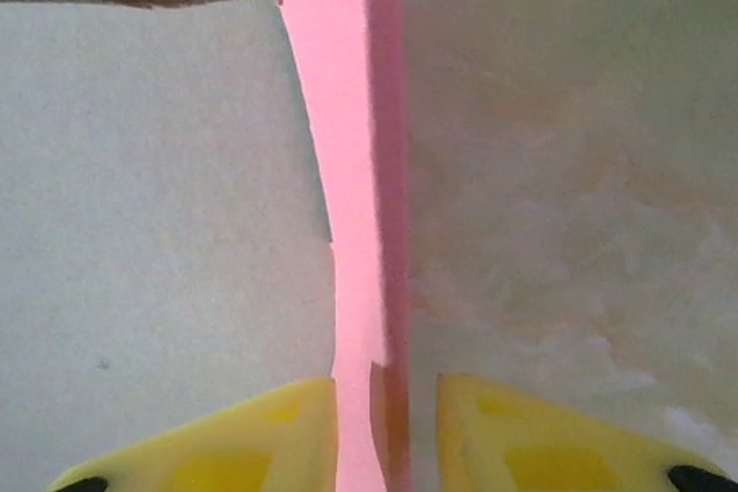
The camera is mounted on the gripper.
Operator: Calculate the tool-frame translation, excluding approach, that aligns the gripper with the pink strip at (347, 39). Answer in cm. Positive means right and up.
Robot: [-0.6, 5.0]
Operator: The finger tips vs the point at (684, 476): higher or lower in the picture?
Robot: higher
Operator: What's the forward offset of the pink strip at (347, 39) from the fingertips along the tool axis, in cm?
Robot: 1.8
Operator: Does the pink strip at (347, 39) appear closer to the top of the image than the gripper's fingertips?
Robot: yes
